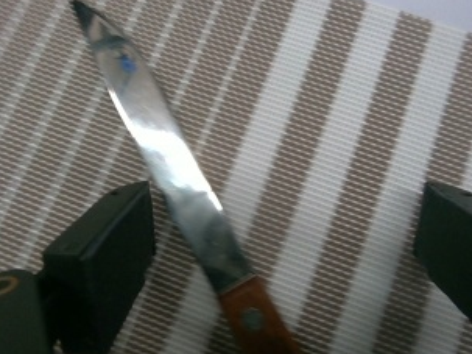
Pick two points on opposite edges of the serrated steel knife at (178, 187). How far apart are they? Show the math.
Real size ≈ 1.3 cm
Edges: (165, 195), (202, 175)
Size in pixels = √((202 − 165)² + (195 − 175)²) = 42 px
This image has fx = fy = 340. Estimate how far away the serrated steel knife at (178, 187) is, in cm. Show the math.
Distance = focal length × real size / size in pixels = 340 × 1.3 / 42 = 10.5 cm
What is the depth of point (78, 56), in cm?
11.3
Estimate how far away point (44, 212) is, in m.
0.105
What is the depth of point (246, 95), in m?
0.109
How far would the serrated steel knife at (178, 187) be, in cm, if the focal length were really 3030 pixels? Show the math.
Distance = focal length × real size / size in pixels = 3030 × 1.3 / 42 = 93.8 cm
